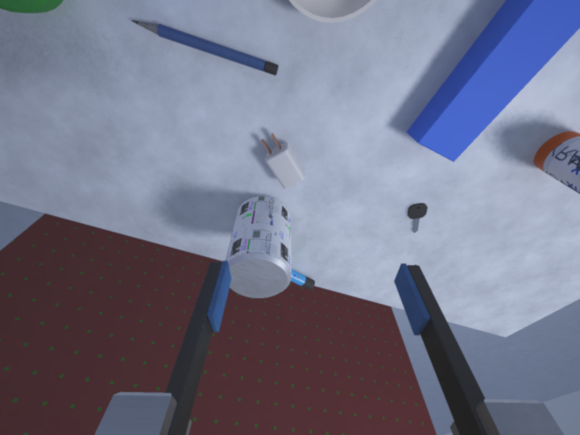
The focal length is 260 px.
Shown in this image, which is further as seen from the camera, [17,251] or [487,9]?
[17,251]

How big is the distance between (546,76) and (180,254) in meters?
0.800

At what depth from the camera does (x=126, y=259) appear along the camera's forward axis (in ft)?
2.210

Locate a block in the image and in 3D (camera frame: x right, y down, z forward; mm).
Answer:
(494, 72), at (177, -126, 223)

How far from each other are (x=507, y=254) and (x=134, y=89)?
1.843 feet

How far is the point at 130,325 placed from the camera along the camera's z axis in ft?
1.857

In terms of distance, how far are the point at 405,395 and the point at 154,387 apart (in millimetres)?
646

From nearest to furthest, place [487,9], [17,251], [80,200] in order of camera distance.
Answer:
1. [487,9]
2. [80,200]
3. [17,251]

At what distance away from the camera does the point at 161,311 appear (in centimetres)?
61.5

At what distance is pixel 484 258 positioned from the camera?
0.419 m

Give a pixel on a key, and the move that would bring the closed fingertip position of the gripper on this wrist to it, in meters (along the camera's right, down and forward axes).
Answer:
(416, 213), offset (0.165, -0.029, 0.239)

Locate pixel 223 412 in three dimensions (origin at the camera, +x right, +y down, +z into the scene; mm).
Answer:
(-135, 394, 521)

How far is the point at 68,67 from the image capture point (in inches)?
9.68

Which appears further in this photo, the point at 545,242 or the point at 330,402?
the point at 330,402

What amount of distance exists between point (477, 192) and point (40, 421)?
0.747 m

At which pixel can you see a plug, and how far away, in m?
(284,163), 0.285 m

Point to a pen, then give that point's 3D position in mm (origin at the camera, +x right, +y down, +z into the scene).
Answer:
(210, 47), at (-71, -152, 229)

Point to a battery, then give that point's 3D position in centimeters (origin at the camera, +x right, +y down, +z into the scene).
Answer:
(302, 280), at (2.1, 10.5, 42.6)

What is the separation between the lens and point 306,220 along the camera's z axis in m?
0.366

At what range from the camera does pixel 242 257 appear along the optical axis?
256 millimetres

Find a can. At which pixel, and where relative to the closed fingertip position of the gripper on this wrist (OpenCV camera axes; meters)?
(260, 248), offset (-0.040, 0.007, 0.143)

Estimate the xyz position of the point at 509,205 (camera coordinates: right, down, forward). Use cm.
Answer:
(30.1, -1.7, 35.3)

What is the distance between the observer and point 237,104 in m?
0.268
